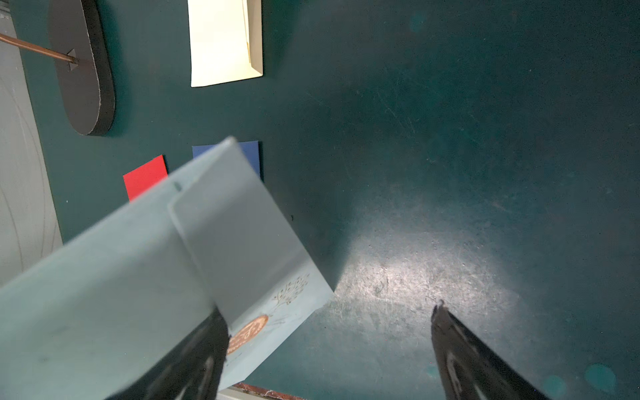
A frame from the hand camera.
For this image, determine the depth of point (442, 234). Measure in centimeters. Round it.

19

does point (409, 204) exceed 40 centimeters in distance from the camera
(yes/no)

no

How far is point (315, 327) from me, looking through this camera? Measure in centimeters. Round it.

25

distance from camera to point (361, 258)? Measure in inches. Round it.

9

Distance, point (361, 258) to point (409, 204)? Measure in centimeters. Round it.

7

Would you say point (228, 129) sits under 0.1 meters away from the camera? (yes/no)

no

